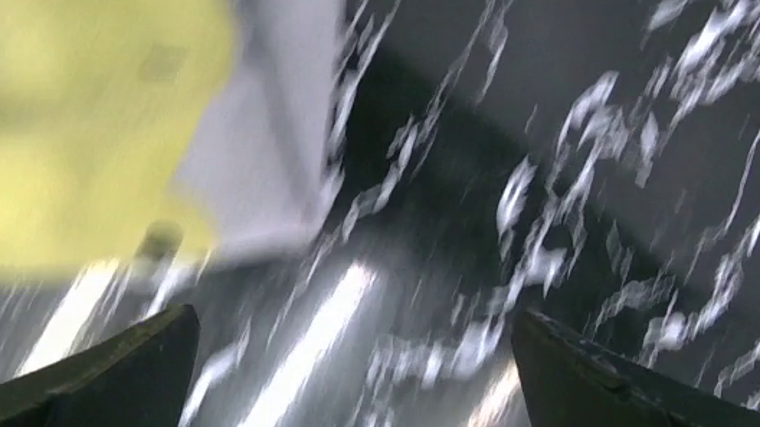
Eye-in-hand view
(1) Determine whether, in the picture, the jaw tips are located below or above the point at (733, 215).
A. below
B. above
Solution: A
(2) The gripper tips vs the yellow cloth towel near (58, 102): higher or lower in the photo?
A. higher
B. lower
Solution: B
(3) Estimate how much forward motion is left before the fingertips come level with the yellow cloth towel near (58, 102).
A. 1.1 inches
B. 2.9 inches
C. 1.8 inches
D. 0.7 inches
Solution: B
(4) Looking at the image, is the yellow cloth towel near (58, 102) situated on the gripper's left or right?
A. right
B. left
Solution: B
